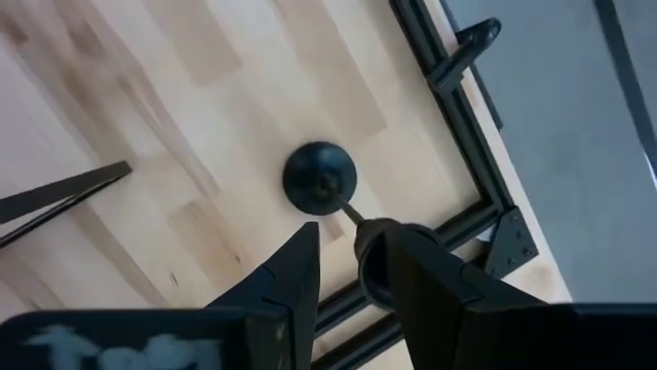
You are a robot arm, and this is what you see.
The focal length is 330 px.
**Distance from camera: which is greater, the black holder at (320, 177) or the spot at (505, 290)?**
the black holder at (320, 177)

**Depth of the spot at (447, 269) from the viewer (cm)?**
roughly 7.4 cm

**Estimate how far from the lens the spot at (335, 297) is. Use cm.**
roughly 35.0 cm

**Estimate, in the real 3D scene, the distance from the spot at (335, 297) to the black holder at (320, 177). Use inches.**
roughly 5.2 in

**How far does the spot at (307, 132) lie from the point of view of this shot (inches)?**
roughly 12.3 in

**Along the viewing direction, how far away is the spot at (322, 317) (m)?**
roughly 0.342 m

